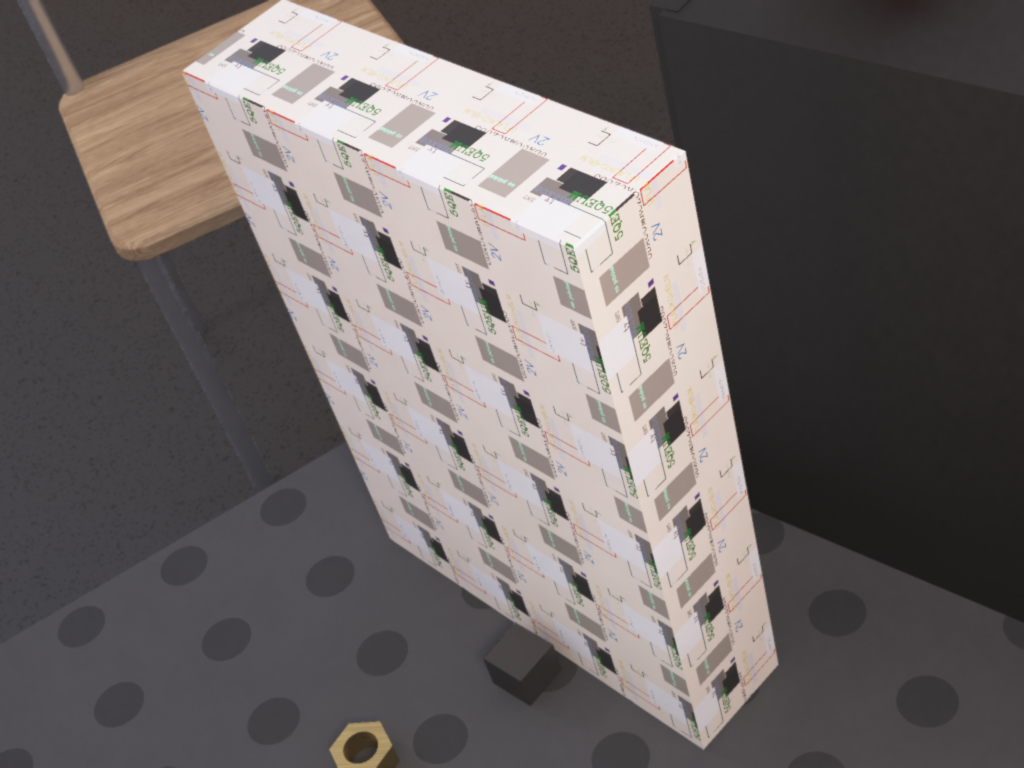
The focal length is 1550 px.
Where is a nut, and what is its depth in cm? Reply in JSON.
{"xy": [362, 740], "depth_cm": 70.4}
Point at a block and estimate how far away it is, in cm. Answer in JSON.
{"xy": [522, 663], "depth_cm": 69.4}
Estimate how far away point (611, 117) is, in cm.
256.4
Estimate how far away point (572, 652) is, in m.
0.708
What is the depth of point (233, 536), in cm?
82.0
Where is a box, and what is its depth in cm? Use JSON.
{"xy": [509, 346], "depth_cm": 54.4}
